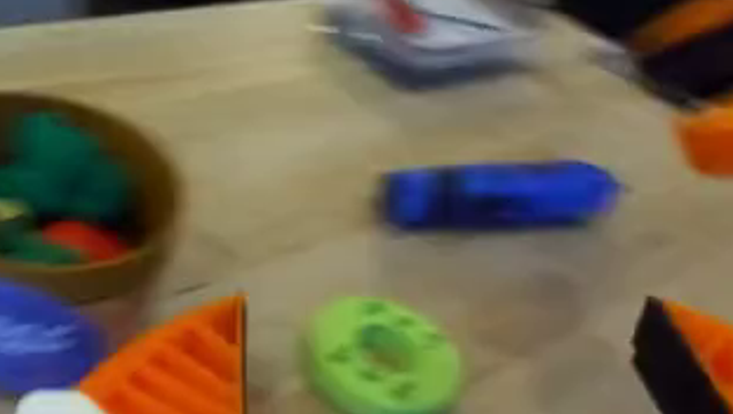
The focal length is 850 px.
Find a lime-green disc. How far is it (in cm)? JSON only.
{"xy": [381, 356], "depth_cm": 50.3}
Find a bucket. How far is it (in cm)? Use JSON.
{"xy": [27, 321], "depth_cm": 37.0}
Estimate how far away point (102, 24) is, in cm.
73.4
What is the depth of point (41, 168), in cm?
41.7
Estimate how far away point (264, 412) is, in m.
0.452
